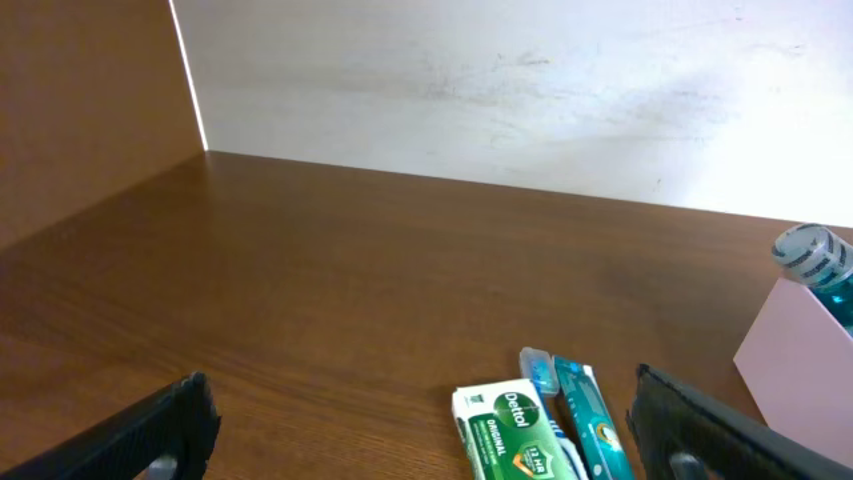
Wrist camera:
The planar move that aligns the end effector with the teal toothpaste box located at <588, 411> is 0.10 m to the right and 0.15 m down.
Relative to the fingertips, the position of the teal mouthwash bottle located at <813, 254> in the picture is higher.
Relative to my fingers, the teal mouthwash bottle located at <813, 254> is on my right.
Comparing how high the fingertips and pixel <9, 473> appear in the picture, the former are higher.
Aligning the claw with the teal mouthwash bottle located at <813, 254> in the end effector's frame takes 0.23 m to the right and 0.05 m down.
